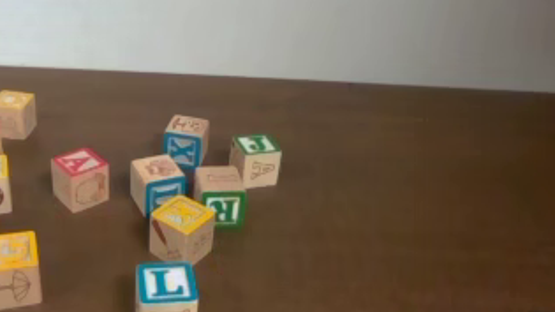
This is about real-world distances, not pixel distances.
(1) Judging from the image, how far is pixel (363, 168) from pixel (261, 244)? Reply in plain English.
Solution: Measured in 3D, the distance from pixel (363, 168) to pixel (261, 244) is 145mm.
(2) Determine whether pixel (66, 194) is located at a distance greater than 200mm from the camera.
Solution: Yes.
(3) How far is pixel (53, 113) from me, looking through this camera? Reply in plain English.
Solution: The camera depth at pixel (53, 113) is 513mm.
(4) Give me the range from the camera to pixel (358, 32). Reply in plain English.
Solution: Looking through the camera, pixel (358, 32) is about 639mm away.
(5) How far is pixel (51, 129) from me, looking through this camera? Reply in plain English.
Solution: The camera's distance to pixel (51, 129) comes out to 486mm.
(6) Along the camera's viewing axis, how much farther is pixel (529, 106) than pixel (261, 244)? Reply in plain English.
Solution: The depth of pixel (529, 106) exceeds that of pixel (261, 244) by 276mm.
